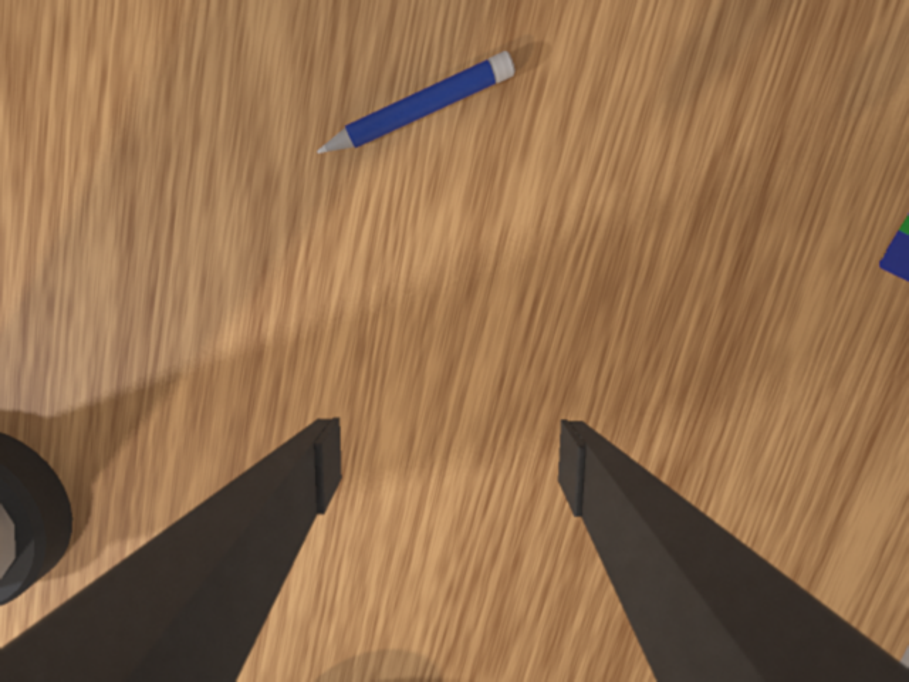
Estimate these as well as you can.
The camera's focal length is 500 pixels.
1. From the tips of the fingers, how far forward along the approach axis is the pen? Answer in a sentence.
In the gripper's forward direction, the gap from the tips to the pen measures 9 cm.
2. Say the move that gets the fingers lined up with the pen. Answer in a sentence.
The gripper is lined up with the pen once it moves 1 cm left and 11 cm up.
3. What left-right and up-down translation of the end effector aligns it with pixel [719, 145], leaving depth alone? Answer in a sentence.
The gripper is lined up with pixel [719, 145] once it moves 12 cm right and 10 cm up.
